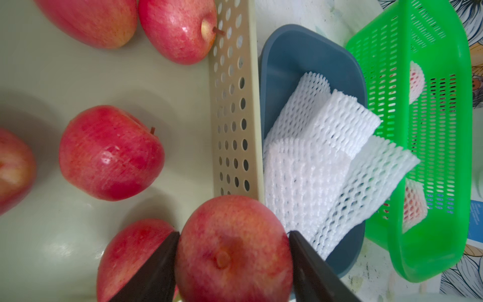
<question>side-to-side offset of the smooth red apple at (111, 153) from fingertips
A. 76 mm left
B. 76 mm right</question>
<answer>A</answer>
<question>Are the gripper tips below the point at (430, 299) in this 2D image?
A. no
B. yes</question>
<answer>A</answer>
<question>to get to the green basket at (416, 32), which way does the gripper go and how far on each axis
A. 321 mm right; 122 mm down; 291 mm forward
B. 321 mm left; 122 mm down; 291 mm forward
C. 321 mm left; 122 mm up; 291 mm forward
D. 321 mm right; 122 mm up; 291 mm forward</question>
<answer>D</answer>
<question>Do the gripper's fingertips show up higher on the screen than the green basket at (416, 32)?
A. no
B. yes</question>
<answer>A</answer>
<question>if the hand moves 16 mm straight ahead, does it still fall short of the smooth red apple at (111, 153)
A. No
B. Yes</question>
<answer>B</answer>
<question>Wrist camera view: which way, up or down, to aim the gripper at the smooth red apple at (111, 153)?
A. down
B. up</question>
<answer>B</answer>
